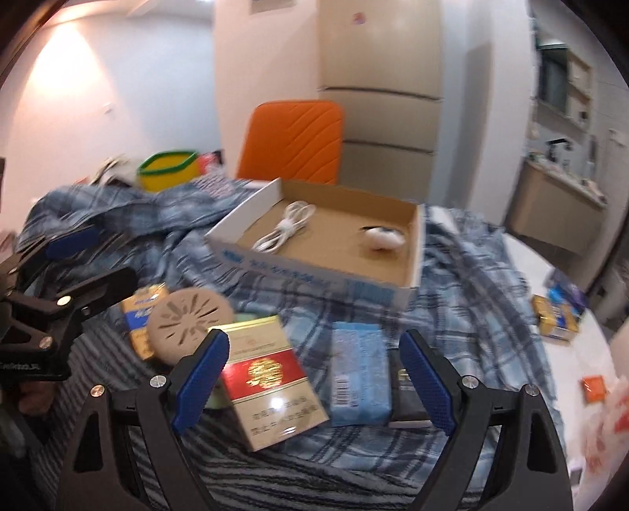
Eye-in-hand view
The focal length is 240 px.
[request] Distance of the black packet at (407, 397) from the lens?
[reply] Around 14.4 cm.
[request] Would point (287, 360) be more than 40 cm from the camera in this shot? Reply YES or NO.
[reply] NO
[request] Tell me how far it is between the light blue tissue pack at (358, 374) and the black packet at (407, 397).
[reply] Somewhere around 4.1 cm.
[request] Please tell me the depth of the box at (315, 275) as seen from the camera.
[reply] It's 23.5 cm away.
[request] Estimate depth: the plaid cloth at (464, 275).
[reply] Looks like 24.6 cm.
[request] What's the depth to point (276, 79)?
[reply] The depth is 122.8 cm.
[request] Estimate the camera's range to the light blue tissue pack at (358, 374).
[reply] The depth is 15.8 cm.
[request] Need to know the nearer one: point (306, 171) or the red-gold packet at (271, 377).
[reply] The red-gold packet at (271, 377) is in front.
